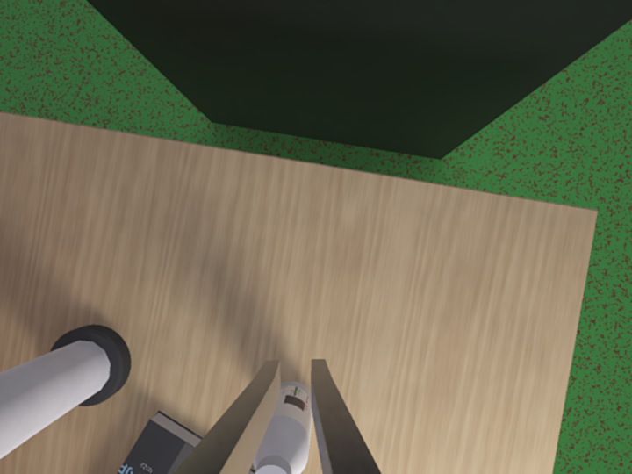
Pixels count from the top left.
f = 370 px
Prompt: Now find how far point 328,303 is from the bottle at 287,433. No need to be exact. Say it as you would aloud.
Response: one hundred forty-seven millimetres

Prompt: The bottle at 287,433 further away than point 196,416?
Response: no

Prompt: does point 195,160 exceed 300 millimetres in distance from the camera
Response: yes

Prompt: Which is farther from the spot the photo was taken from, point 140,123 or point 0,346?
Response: point 140,123

